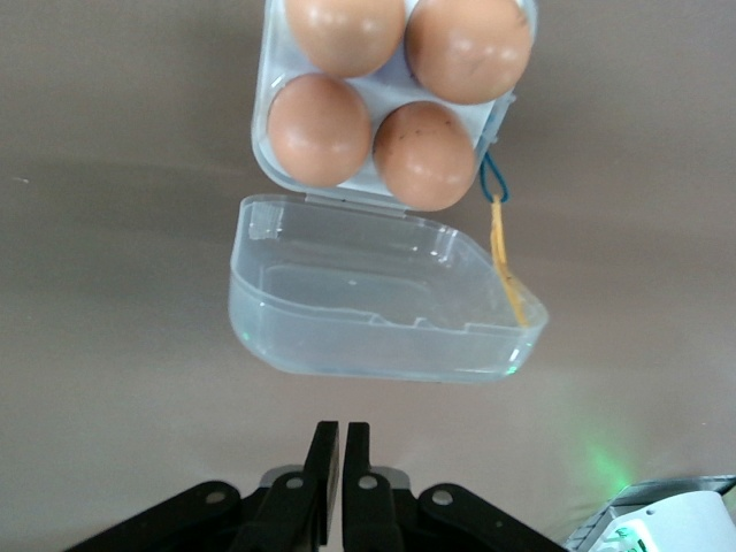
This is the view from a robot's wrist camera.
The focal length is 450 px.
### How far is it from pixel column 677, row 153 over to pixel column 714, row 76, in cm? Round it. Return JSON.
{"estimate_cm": 4}

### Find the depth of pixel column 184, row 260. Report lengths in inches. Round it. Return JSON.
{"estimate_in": 10}

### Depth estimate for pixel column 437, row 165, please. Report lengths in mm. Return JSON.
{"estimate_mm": 183}

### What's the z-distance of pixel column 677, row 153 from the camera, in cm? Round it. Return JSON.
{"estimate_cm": 26}

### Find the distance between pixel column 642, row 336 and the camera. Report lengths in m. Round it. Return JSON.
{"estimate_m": 0.37}

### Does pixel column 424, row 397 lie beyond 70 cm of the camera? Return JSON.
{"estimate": false}

